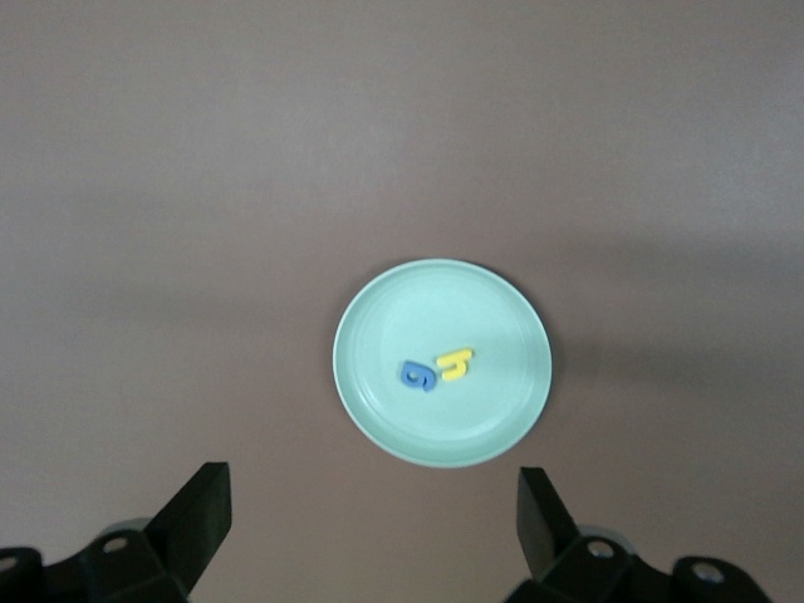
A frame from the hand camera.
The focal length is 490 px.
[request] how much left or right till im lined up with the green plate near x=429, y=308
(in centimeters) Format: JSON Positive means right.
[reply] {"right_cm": 3}
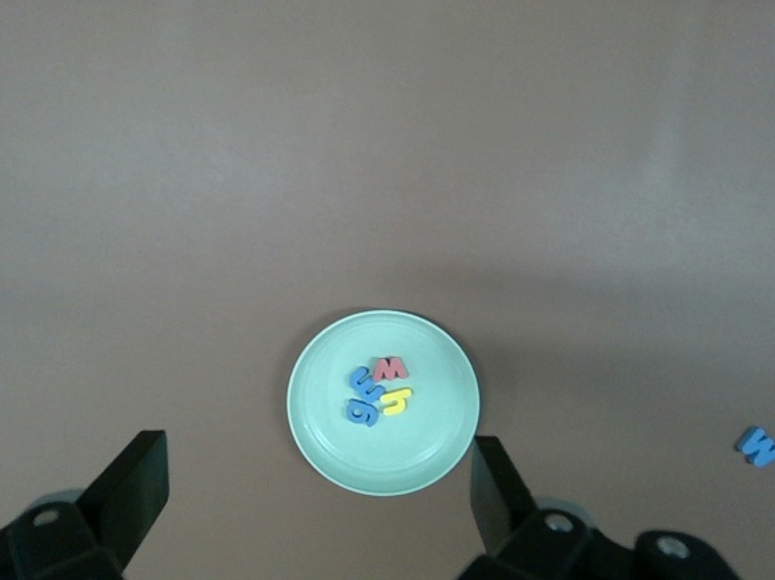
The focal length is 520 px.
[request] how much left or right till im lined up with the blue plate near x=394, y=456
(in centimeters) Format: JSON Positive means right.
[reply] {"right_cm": 5}
